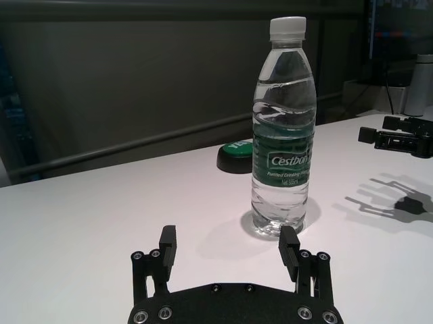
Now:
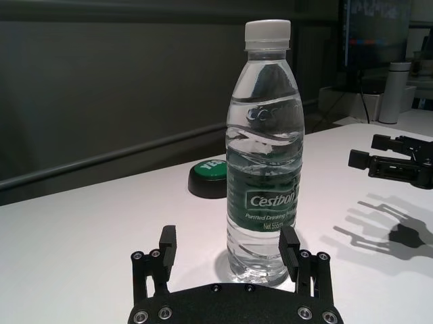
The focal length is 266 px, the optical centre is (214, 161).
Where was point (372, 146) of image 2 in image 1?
[383, 127]
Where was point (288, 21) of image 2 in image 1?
[304, 18]
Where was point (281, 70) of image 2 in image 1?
[298, 56]
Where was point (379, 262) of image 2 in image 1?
[383, 224]
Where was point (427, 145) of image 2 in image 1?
[430, 123]
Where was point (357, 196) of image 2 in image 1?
[369, 174]
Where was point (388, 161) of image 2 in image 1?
[391, 135]
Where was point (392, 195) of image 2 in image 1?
[403, 174]
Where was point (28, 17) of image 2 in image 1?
[81, 18]
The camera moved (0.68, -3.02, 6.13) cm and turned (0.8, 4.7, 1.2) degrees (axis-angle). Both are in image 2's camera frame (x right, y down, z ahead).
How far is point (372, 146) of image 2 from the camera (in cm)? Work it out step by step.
Match in image 1: (383, 127)
Lens distortion: small
Corrected for the turn = (383, 127) rotated by (-0.8, -4.7, -1.2) degrees = (353, 129)
Parallax in x = 353 − 372 = -19 px
Pixels from centre = 353 − 214 = 139 px
Depth = (focal length × move right − pixels from centre × move ahead) / parallax = (266 × 0.68 − 139 × 6.13) / (-19) = (180.88 − 852.07) / (-19) = -671.19 / (-19) = 35.3 cm
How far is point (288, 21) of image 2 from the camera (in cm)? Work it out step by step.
Match in image 1: (304, 18)
Lens distortion: small
Corrected for the turn = (304, 18) rotated by (-0.8, -4.7, -1.2) degrees = (277, 24)
Parallax in x = 277 − 288 = -11 px
Pixels from centre = 277 − 214 = 63 px
Depth = (focal length × move right − pixels from centre × move ahead) / parallax = (266 × 0.68 − 63 × 6.13) / (-11) = (180.88 − 386.19) / (-11) = -205.31 / (-11) = 18.7 cm
